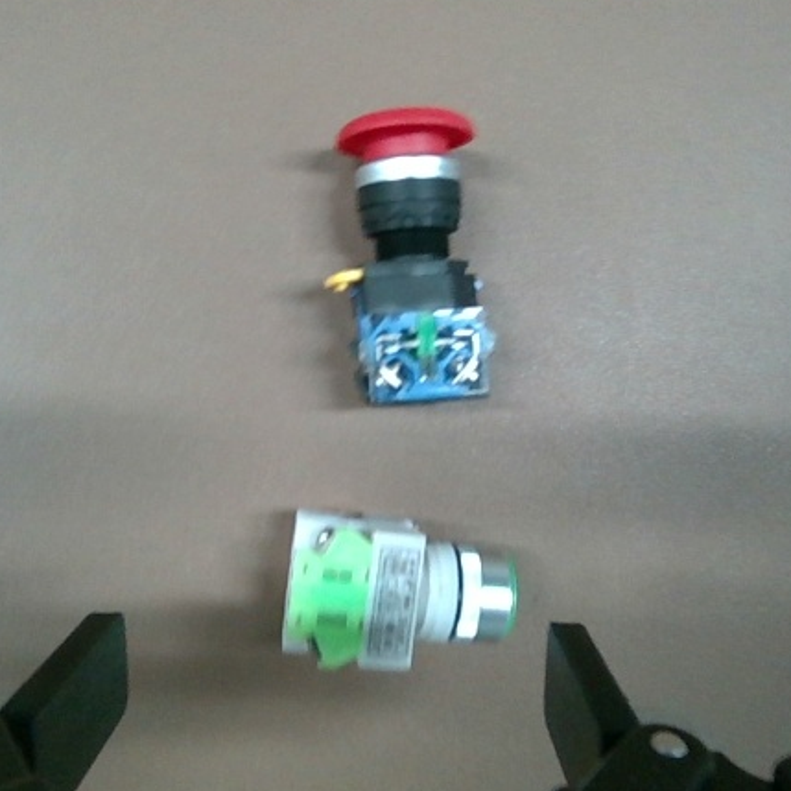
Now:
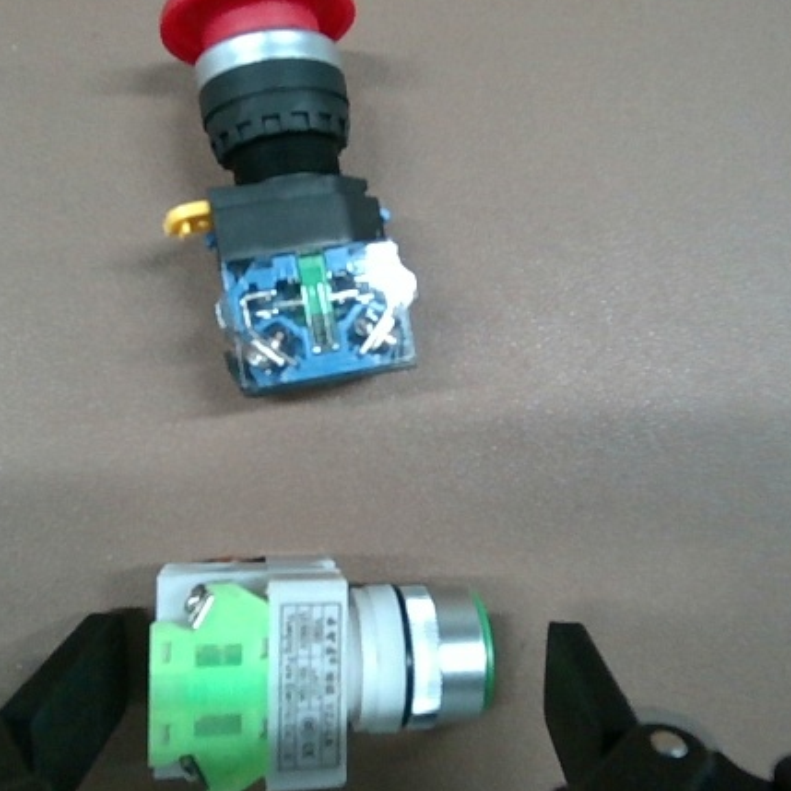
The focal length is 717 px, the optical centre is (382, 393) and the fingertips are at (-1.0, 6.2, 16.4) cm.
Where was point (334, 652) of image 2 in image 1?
[411, 583]
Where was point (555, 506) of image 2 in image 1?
[572, 501]
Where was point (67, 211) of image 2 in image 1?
[248, 252]
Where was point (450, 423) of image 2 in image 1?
[503, 433]
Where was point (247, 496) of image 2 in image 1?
[354, 468]
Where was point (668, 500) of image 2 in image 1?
[657, 507]
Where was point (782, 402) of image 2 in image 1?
[755, 445]
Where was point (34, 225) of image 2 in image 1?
[224, 261]
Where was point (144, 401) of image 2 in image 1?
[289, 394]
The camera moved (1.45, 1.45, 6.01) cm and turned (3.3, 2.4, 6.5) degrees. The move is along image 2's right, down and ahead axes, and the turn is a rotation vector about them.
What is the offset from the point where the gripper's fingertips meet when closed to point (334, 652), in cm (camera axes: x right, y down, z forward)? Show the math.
Match in image 1: (411, 583)
Lens distortion: small
Corrected for the turn = (411, 583) rotated by (-3.3, -2.4, -6.5) degrees = (405, 625)
Parallax in x = 405 - 334 = 71 px
Pixels from centre = 405 - 382 = 23 px
Depth = (focal length * move right - pixels from centre * move ahead) / parallax = (717 * 1.45 - 23 * 6.01) / 71 = (1039.65 - 138.23) / 71 = 901.42 / 71 = 12.7 cm
Right of the camera = (x - centre x) * depth / focal length = (334 - 382) * 12.7 / 717 = -0.9 cm
Down from the camera = (y - centre y) * depth / focal length = (652 - 393) * 12.7 / 717 = 4.6 cm
Offset = (right, down, depth) - fingertips = (-0.9, 4.6, 12.7) - (-1.0, 6.2, 16.4) = (0.1, -1.6, -3.7) cm
Between the fingers? no
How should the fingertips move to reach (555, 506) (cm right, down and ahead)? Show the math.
Match in image 1: (572, 501)
Lens distortion: small
Corrected for the turn = (572, 501) rotated by (-3.3, -2.4, -6.5) degrees = (555, 522)
Parallax in y = 522 - 506 = 16 px
Pixels from centre = 522 - 393 = 129 px
Depth = (focal length * move down - pixels from centre * move ahead) / parallax = (717 * 1.45 - 129 * 6.01) / 16 = (1039.65 - 775.29) / 16 = 264.36 / 16 = 16.5 cm
Right of the camera = (x - centre x) * depth / focal length = (555 - 382) * 16.5 / 717 = 4.0 cm
Down from the camera = (y - centre y) * depth / focal length = (506 - 393) * 16.5 / 717 = 2.6 cm
Offset = (right, down, depth) - fingertips = (4.0, 2.6, 16.5) - (-1.0, 6.2, 16.4) = (5.0, -3.6, 0.1) cm
Between the fingers? no
